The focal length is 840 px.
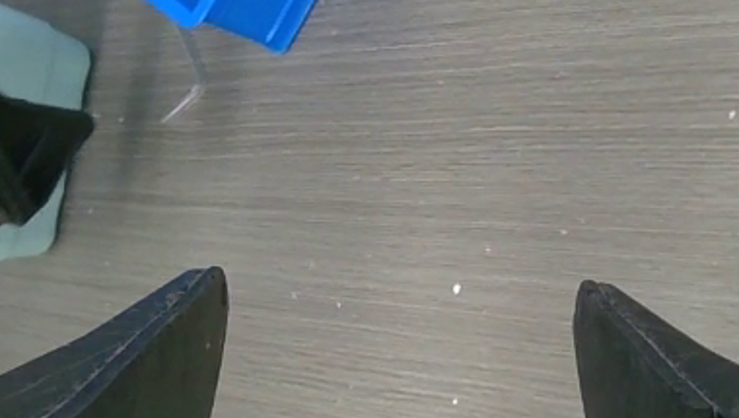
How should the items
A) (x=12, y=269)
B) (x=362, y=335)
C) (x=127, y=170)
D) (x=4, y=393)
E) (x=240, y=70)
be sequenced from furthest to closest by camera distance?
(x=12, y=269), (x=127, y=170), (x=240, y=70), (x=362, y=335), (x=4, y=393)

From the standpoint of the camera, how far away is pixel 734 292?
397 millimetres

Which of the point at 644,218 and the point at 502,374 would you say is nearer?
the point at 644,218

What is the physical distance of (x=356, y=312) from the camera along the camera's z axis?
0.512 m

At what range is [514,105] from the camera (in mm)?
468

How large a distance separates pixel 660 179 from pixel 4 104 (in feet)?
1.112

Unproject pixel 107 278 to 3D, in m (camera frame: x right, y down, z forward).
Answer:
(-0.192, 0.051, 0.631)

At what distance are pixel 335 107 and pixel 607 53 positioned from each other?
176 mm

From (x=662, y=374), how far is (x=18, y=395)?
71 mm

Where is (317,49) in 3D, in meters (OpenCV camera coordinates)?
(-0.033, -0.103, 0.546)

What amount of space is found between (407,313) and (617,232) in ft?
0.435

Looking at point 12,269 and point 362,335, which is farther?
point 12,269

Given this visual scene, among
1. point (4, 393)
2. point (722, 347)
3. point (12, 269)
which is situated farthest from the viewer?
point (12, 269)

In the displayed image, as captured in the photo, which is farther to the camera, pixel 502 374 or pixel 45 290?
pixel 45 290

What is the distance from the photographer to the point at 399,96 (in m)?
0.509

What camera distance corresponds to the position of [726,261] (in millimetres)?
400

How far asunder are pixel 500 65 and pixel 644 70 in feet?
0.271

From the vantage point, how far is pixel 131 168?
0.630 m

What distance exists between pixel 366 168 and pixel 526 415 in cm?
17.5

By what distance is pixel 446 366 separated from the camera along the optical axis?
1.562ft

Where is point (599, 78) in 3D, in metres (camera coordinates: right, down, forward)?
(0.123, -0.070, 0.442)

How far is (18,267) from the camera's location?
68.9 cm

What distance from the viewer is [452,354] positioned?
1.557ft
